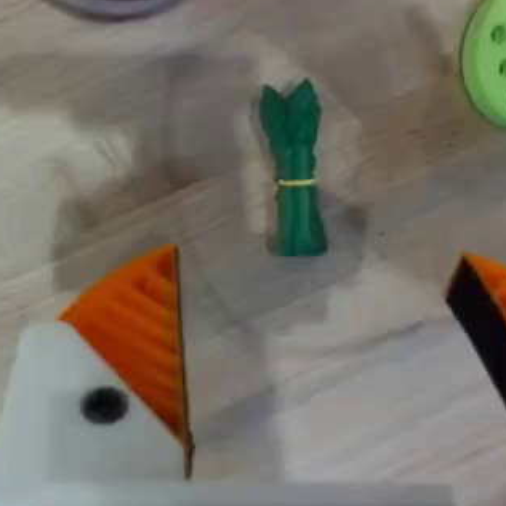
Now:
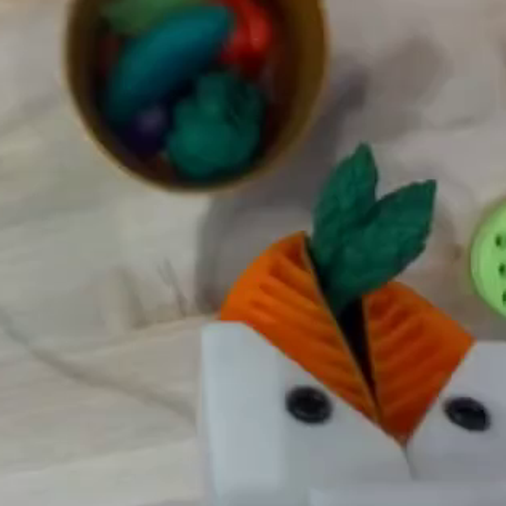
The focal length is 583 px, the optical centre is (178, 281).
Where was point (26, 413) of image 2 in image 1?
out of view
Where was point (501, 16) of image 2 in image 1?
out of view
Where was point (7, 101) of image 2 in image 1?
out of view
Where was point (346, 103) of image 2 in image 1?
out of view
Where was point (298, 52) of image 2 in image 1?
out of view
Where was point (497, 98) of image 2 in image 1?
out of view
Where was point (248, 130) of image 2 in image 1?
out of view
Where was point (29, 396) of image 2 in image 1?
out of view
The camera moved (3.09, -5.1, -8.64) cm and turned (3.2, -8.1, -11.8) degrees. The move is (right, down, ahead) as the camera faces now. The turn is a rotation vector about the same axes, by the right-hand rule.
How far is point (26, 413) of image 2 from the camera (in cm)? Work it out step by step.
In image 1: out of view, so can't triangulate
Depth: about 43.4 cm
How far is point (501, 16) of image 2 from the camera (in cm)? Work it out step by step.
In image 1: out of view, so can't triangulate
Depth: about 39.5 cm
